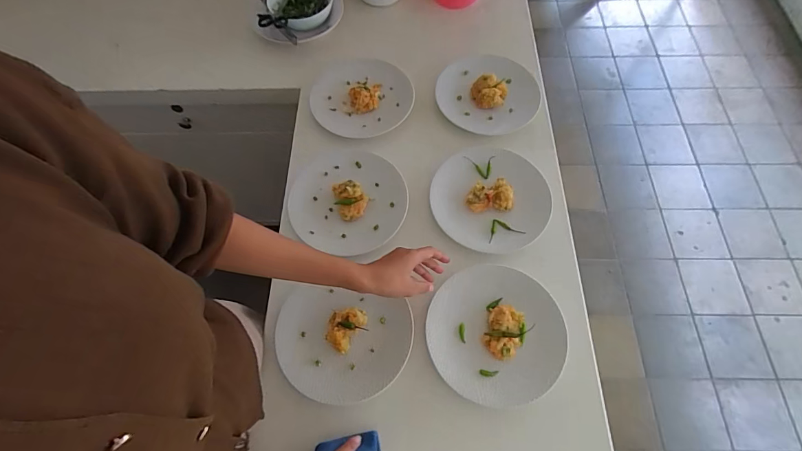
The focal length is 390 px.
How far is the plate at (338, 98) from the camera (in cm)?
79.8
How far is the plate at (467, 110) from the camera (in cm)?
79.5
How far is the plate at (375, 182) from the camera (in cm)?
69.5
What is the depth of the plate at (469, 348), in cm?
58.8
